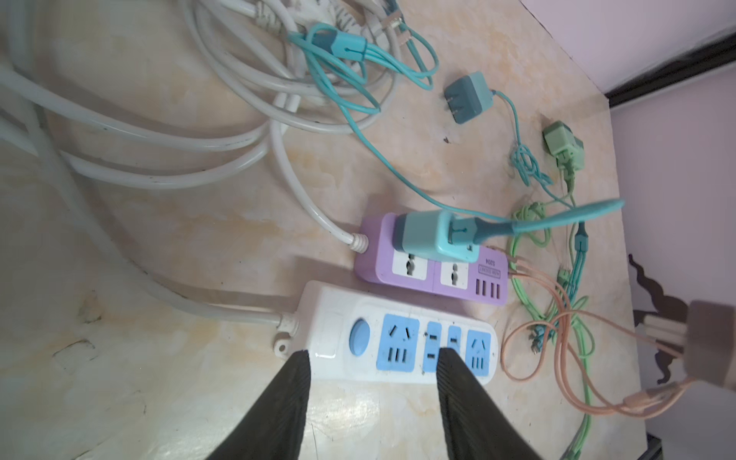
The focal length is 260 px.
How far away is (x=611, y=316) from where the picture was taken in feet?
1.556

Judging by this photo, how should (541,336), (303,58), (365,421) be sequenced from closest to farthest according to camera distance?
(303,58)
(365,421)
(541,336)

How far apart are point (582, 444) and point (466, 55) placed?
50.9 cm

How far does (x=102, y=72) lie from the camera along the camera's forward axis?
135 mm

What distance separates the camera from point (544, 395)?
12.81 inches

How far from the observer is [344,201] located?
0.204 m

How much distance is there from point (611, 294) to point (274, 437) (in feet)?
2.110

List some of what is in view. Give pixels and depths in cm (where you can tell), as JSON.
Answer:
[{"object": "teal charger", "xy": [434, 239], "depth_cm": 15.2}, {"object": "pink plug", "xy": [713, 350]}]

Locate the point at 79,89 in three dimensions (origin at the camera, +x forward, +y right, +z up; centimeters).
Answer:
(13.0, -14.8, 6.1)

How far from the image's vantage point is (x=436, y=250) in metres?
0.154

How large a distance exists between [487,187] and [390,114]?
0.501 ft

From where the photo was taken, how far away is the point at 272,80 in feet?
0.449

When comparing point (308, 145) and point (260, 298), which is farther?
point (308, 145)

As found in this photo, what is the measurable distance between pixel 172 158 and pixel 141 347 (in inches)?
3.73

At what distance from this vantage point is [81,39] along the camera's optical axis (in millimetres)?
132

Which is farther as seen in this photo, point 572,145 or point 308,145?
point 572,145

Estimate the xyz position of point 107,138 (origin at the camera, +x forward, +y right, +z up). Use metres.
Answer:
(0.133, -0.137, 0.039)

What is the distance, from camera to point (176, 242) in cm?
14.4
